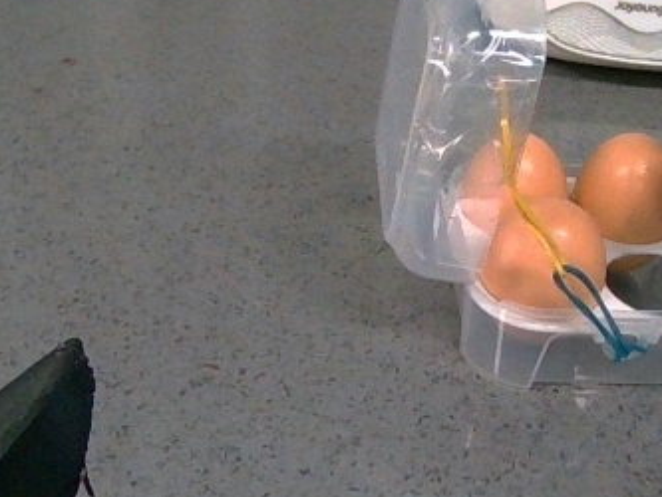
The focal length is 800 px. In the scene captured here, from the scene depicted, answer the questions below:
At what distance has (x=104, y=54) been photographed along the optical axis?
508mm

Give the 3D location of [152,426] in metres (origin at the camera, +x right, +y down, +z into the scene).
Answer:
(-0.057, 0.057, 0.259)

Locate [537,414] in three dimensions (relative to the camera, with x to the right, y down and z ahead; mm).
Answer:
(70, 56, 270)

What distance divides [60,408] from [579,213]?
0.692 feet

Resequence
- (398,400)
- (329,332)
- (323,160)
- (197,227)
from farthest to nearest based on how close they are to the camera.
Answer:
1. (323,160)
2. (197,227)
3. (329,332)
4. (398,400)

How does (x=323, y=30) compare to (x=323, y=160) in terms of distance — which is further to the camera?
(x=323, y=30)

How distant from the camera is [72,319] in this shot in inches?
11.79

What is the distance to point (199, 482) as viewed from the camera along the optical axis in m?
0.242

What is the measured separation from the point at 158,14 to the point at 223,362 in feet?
1.213

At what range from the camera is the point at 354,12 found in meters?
0.601

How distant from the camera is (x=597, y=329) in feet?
0.851

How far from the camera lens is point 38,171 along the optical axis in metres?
0.386

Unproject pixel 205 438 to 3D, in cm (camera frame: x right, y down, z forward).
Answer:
(-4.0, 6.0, 25.6)

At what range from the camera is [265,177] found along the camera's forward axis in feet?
1.275

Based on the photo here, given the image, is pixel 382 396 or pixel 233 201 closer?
pixel 382 396

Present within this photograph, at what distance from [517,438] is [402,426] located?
0.038 metres

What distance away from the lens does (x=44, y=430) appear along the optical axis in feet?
0.284

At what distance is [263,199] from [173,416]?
137 millimetres

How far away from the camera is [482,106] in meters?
0.231

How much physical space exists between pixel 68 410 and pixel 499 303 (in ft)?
0.631

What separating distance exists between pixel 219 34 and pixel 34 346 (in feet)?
1.057

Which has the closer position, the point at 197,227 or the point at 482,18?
the point at 482,18

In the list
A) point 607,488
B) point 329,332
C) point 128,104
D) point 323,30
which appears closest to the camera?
point 607,488
